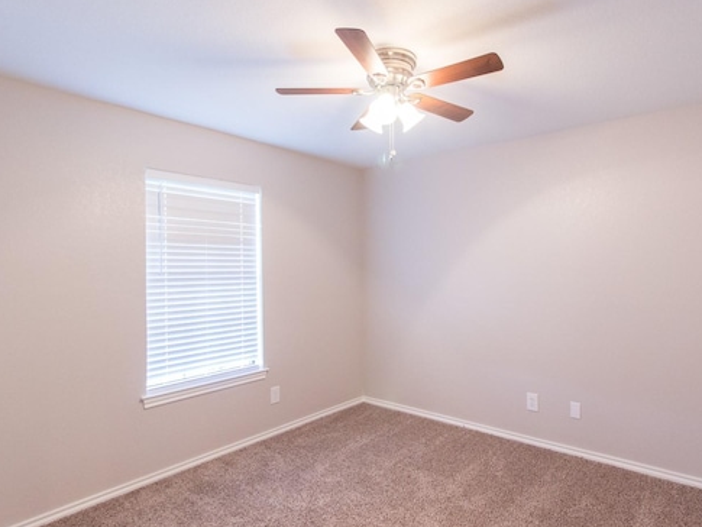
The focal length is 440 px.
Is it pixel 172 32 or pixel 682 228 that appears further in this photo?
pixel 682 228

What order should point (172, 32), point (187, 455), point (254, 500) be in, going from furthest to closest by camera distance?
1. point (187, 455)
2. point (254, 500)
3. point (172, 32)

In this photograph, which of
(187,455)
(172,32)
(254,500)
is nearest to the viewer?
(172,32)

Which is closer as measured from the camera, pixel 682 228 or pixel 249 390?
pixel 682 228

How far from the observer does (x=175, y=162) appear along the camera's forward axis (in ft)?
9.92

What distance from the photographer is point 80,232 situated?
2596 mm

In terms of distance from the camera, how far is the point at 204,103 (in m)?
2.69

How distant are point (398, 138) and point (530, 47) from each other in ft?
4.98

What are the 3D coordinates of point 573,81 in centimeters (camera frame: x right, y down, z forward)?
(119, -97, 229)

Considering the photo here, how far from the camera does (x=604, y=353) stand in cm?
292

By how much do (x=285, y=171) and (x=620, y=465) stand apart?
129 inches

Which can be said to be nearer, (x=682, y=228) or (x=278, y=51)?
(x=278, y=51)

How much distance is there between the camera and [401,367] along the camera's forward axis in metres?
4.10

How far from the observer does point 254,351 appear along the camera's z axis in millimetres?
3532

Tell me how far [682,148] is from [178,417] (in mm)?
3685

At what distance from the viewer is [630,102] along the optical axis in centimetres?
255

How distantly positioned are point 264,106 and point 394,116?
1018 millimetres

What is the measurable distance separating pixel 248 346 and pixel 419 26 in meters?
2.59

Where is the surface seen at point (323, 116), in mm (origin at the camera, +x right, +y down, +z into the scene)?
(-171, -949, 2856)

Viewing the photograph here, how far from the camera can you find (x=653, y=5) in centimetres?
161

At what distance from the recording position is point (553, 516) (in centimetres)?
229

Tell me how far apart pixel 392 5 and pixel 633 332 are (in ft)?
8.23

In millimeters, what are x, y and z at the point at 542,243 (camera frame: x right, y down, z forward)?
(1437, -146, 3205)
